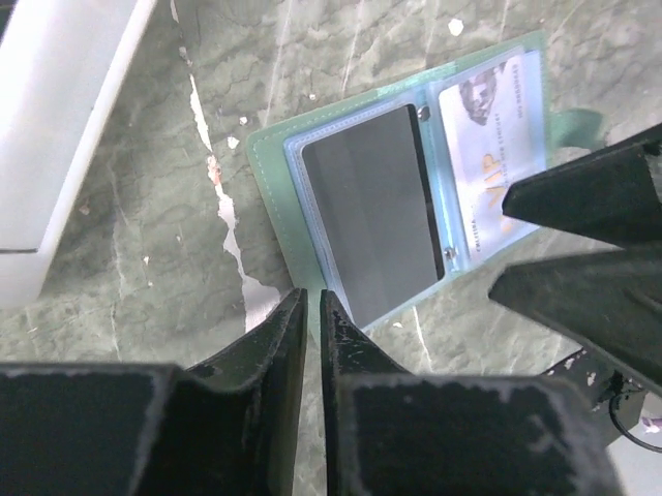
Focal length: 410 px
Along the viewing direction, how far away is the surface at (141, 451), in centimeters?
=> It's roughly 3.0 cm from the lens.
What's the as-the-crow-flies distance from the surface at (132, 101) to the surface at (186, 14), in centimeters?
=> Roughly 3.3 cm.
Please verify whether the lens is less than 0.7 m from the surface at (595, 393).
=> Yep.
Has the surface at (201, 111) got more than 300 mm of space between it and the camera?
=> Nope.
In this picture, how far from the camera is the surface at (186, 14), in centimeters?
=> The camera is 12.9 cm from the surface at (186, 14).
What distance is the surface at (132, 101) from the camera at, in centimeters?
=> It's roughly 12.9 cm from the lens.
